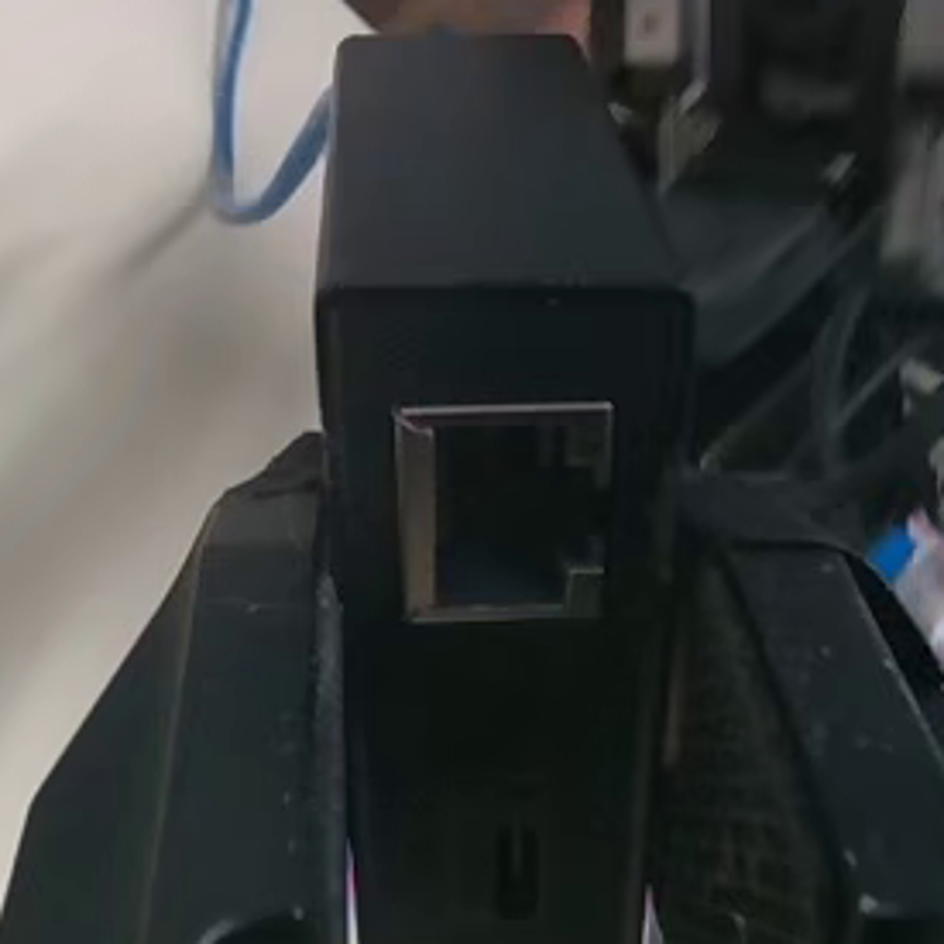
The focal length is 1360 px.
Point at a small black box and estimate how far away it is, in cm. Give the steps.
Position in the image: (502, 310)
Edges: (331, 528), (667, 528)
Apparent size = 667 - 331 = 336 px
True size ≈ 1.9 cm
Distance from the camera = focal length * true size / apparent size = 1360 * 1.9 / 336 = 7.7 cm
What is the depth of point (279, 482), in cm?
9.5
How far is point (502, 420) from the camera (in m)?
0.075
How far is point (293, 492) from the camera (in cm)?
9.2
